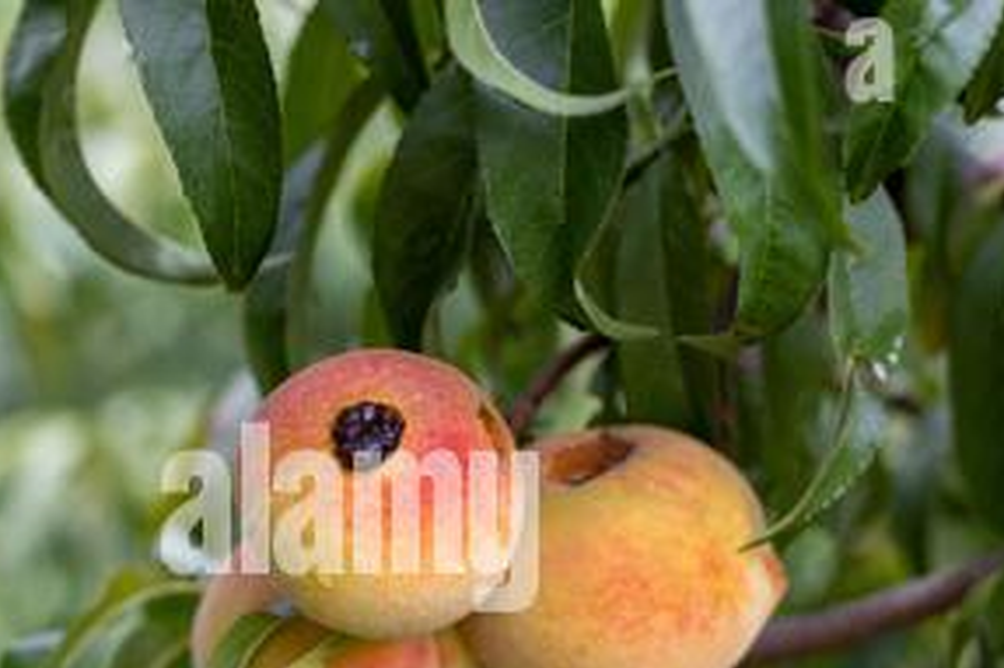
So is the spot at column 946, row 5 further from the camera than 30 cm, would you say? (yes/no)

Yes.

What depth does the camera see the cluster of peaches at column 439, row 631 at? Use cm. Reply in plain English.

The estimated depth of the cluster of peaches at column 439, row 631 from the camera is 80.0 cm.

Which object has the greater depth, the peach at column 634, row 575 or the branch at column 872, row 613? Reply in plain English.

Depth comparison of the peach at column 634, row 575 and the branch at column 872, row 613: the farther is the branch.

camera to the spot at column 753, row 89 distance pls
Use cm. Reply in plain English.

The distance from the camera to the spot at column 753, row 89 is 60.0 cm.

What's the depth of the spot at column 732, row 610 in this frame? Use cm. Reply in plain English.

From where the picture was taken, the spot at column 732, row 610 is about 79.2 cm away.

